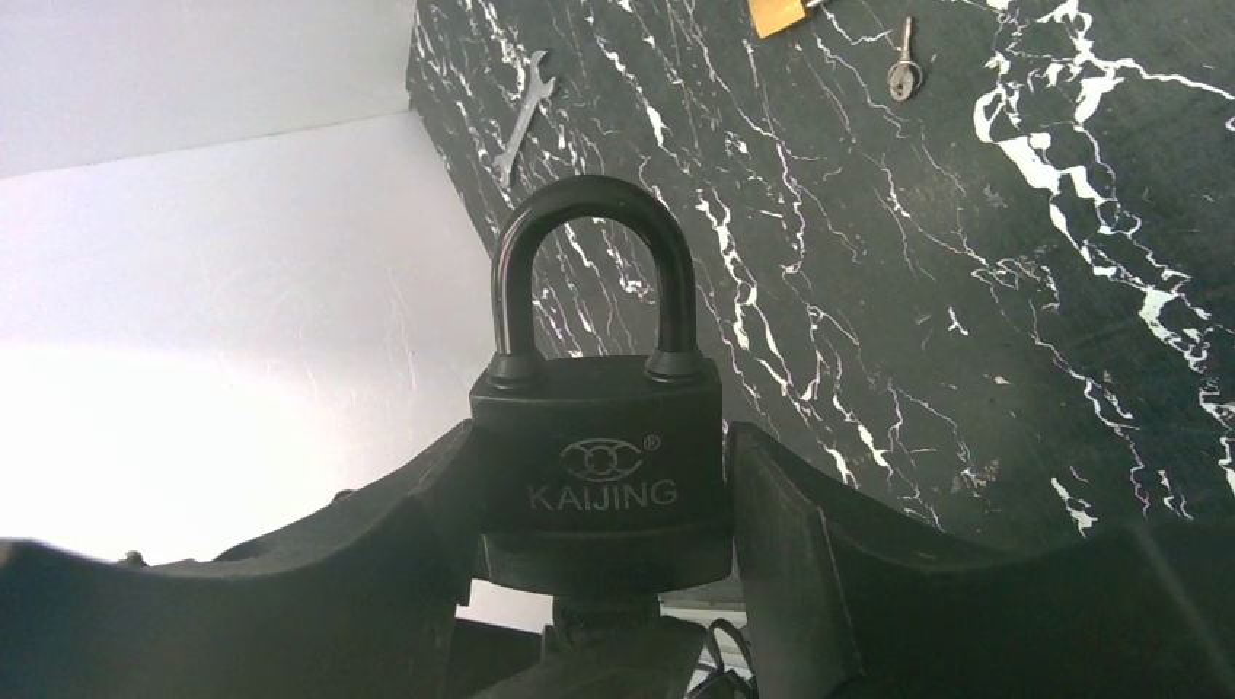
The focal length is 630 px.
Query: Using a camera frame where z increases straight out from the lens, is the z value of the small silver key at 906,72 smaller than that of the padlock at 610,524?
(A) no
(B) yes
Result: (A) no
Query: Flicking between left and right images of a stereo camera here, which would appear to jump less: the shackle or the small silver key at 906,72?
(A) the small silver key
(B) the shackle
Result: (A) the small silver key
Query: Sweeping your eyes left to right across the picture, which one do you see second, the small silver key at 906,72 or the padlock?
(A) the small silver key
(B) the padlock
Result: (A) the small silver key
Query: Would it be wrong to deny that the small silver key at 906,72 is to the left of the padlock, from the camera's perspective?
(A) no
(B) yes
Result: (A) no
